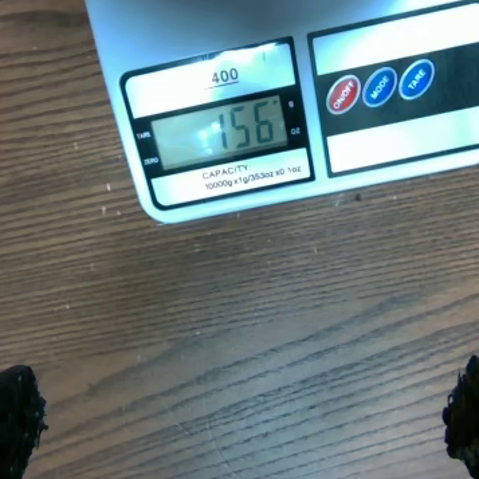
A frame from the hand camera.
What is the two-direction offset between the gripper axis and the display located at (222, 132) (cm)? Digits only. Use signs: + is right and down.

(-1.3, -3.4)

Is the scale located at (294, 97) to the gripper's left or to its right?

right

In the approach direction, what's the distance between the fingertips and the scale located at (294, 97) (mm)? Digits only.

106

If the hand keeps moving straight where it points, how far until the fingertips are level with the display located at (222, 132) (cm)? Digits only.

10.4

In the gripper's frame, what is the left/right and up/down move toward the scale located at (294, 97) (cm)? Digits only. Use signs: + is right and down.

(1.6, -4.7)

